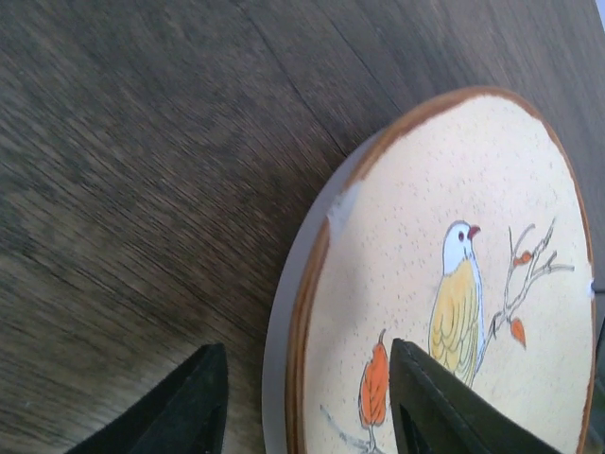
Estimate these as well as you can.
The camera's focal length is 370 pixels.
Depth reading at the spot at x=126, y=294 (cm)? Roughly is fine. Write numbers in words. ten centimetres
Is the gap between the camera and the spot at x=591, y=232 smaller than 60 centimetres? yes
Which of the spot at x=221, y=206 or the spot at x=81, y=205 is the shorter distance from the camera? the spot at x=81, y=205
Please determine how far apart the spot at x=338, y=43 and the spot at x=221, y=206 are. [cm] Roughly is fine. Write numbers in words. eight centimetres
Which is the far one, the spot at x=1, y=220 or the spot at x=337, y=63? the spot at x=337, y=63
From where this photo was taken, how far away is the spot at x=338, y=43 (cm)? Roughly is fine. Write numbers in words. thirteen centimetres
Can you measure the spot at x=337, y=63 to the spot at x=81, y=205 (cm)? Roughly is fine. Write numbers in words. ten centimetres
